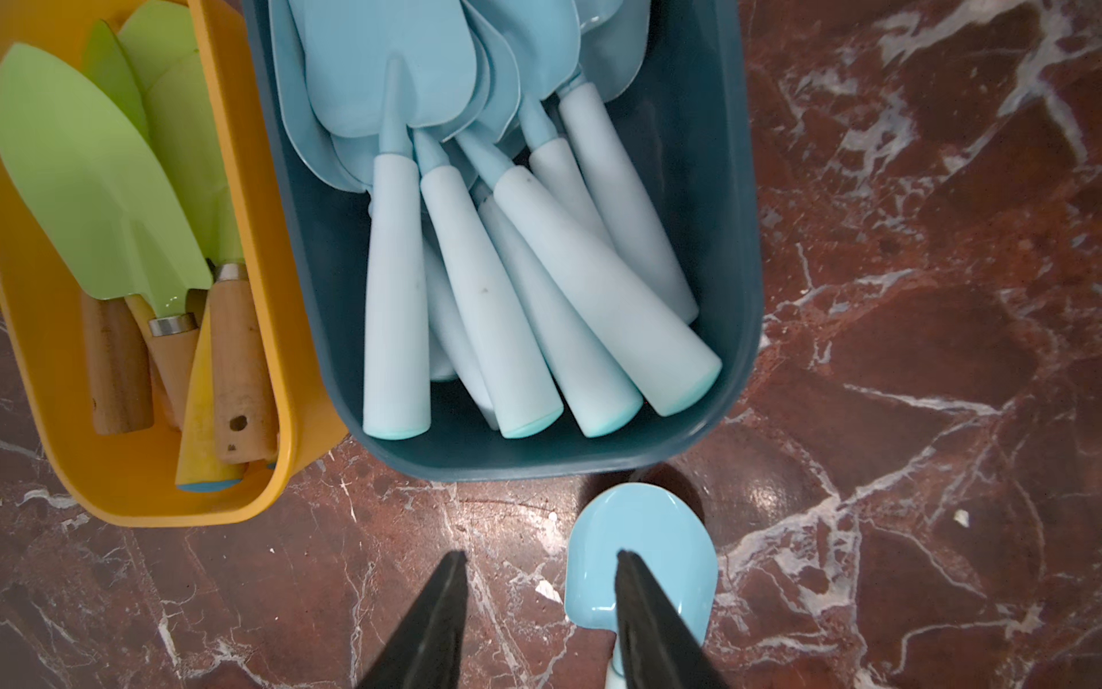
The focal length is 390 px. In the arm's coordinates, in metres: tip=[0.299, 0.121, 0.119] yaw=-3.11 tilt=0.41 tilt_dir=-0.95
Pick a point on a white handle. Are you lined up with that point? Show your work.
White handle: pixel (617, 190)
Where the gripper would land: (573, 478)
Gap right in the image ≈ 0.011 m
Gap up in the image ≈ 0.101 m
Image right, in the arm's axes = (cos(yaw), sin(yaw)) = (cos(-3.11), sin(-3.11)) = (-1.000, -0.032)
Image up, in the arm's axes = (-sin(yaw), cos(yaw)) = (0.032, -1.000)
Move = gap right · image right + gap up · image up = 0.011 · (-1.000, -0.032) + 0.101 · (0.032, -1.000) = (-0.008, -0.101) m
Goal = tip + move = (0.299, 0.121) + (-0.008, -0.101) = (0.291, 0.020) m
Distance to move = √((-0.008)² + (-0.101)²) = 0.101 m
Lined up (within 0.02 m)? 0.101 ≥ 0.02, so no
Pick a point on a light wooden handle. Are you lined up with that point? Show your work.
Light wooden handle: pixel (116, 355)
Where the gripper would land: (573, 478)
Gap right in the image ≈ -0.243 m
Gap up in the image ≈ 0.032 m
Image right, in the arm's axes = (cos(yaw), sin(yaw)) = (cos(-3.11), sin(-3.11)) = (-1.000, -0.032)
Image up, in the arm's axes = (-sin(yaw), cos(yaw)) = (0.032, -1.000)
Move = gap right · image right + gap up · image up = -0.243 · (-1.000, -0.032) + 0.032 · (0.032, -1.000) = (0.244, -0.024) m
Goal = tip + move = (0.299, 0.121) + (0.244, -0.024) = (0.543, 0.097) m
Distance to move = √(0.244² + (-0.024)²) = 0.245 m
Lined up (within 0.02 m)? 0.245 ≥ 0.02, so no
